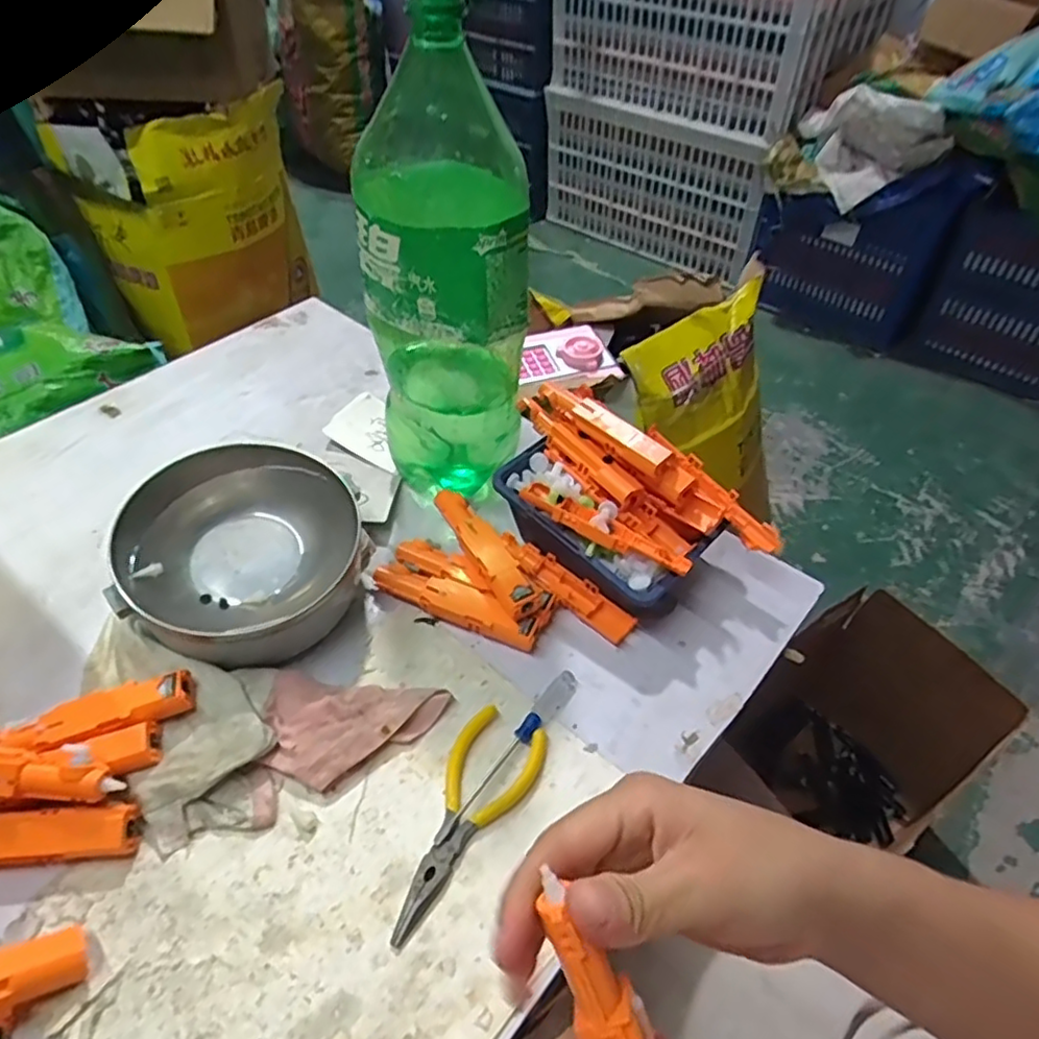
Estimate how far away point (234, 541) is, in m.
0.40
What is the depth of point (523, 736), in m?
0.39
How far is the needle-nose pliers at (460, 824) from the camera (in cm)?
37.0
